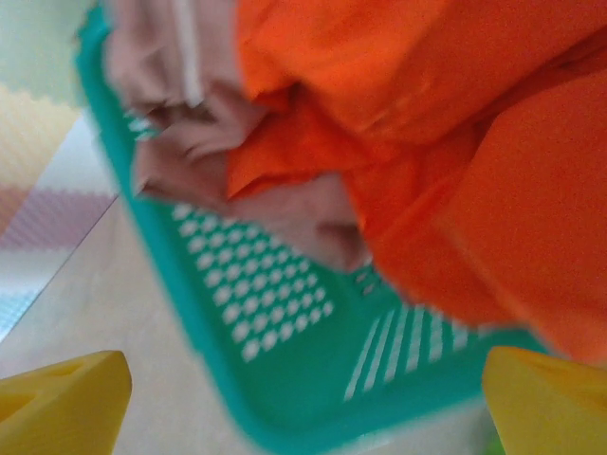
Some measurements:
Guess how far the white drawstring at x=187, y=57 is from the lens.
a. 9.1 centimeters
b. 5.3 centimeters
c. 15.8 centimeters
c
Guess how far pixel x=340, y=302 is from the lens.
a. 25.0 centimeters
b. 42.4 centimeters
a
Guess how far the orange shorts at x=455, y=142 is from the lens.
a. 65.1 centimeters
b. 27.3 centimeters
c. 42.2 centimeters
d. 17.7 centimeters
d
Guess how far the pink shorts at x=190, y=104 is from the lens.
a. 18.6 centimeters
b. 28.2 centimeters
a
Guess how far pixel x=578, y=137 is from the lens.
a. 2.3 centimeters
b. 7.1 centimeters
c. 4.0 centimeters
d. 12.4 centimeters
d
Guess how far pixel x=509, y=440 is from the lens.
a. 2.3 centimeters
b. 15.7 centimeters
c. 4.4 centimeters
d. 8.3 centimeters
d
